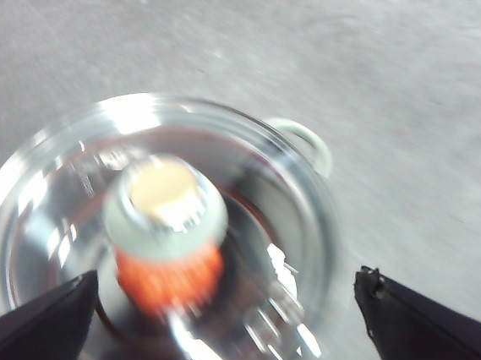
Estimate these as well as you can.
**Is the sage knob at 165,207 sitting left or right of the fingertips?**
Left

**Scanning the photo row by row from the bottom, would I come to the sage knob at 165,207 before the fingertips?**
No

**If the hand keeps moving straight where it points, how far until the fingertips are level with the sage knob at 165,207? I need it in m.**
0.084 metres

